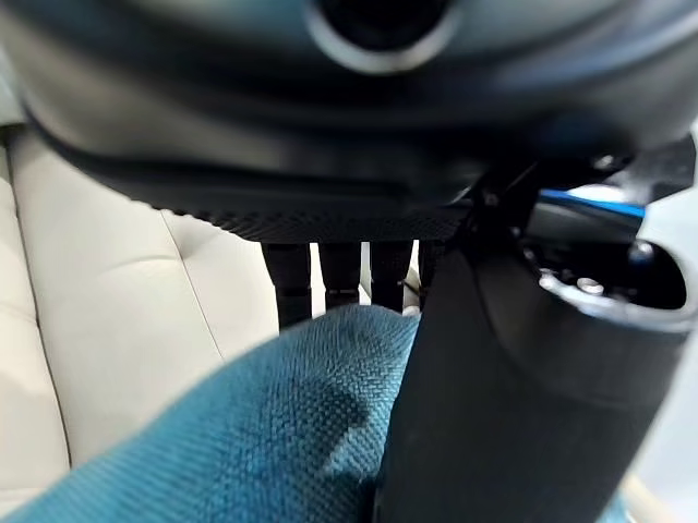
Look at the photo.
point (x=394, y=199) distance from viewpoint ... 0.063 meters
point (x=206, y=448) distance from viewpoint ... 0.076 meters
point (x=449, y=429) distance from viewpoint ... 0.062 meters
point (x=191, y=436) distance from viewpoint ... 0.078 meters
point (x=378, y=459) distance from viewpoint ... 0.083 meters
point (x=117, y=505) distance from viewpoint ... 0.069 meters
